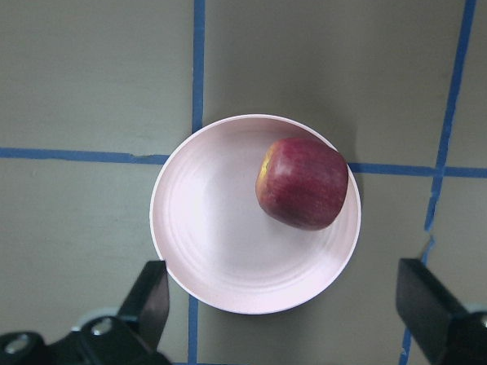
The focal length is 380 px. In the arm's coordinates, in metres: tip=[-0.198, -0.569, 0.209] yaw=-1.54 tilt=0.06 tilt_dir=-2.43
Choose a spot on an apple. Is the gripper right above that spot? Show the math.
Apple: at (302, 181)
Spot straight below the gripper: (264, 174)
Error right in the image ~ 0.029 m
Error up in the image ~ -0.001 m
Image right, in the arm's axes = (cos(yaw), sin(yaw)) = (cos(-1.54), sin(-1.54)) = (0.031, -1.000)
Image up, in the arm's axes = (-sin(yaw), cos(yaw)) = (1.000, 0.031)
Move = error right * image right + error up * image up = 0.029 * (0.031, -1.000) + (-0.001) * (1.000, 0.031) = (0.000, -0.029) m
Target = tip + move = (-0.198, -0.569) + (0.000, -0.029) = (-0.198, -0.598) m
Distance to move = sqrt(0.000**2 + (-0.029)**2) = 0.029 m
Lined up (within 0.02 m)? 0.029 >= 0.02, so no
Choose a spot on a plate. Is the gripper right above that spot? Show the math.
Plate: at (244, 262)
Spot straight below the gripper: (264, 174)
Error right in the image ~ -0.020 m
Error up in the image ~ -0.106 m
Image right, in the arm's axes = (cos(yaw), sin(yaw)) = (cos(-1.54), sin(-1.54)) = (0.031, -1.000)
Image up, in the arm's axes = (-sin(yaw), cos(yaw)) = (1.000, 0.031)
Move = error right * image right + error up * image up = -0.020 * (0.031, -1.000) + (-0.106) * (1.000, 0.031) = (-0.107, 0.017) m
Target = tip + move = (-0.198, -0.569) + (-0.107, 0.017) = (-0.305, -0.552) m
Distance to move = sqrt((-0.107)**2 + 0.017**2) = 0.108 m
Lined up (within 0.02 m)? 0.108 >= 0.02, so no
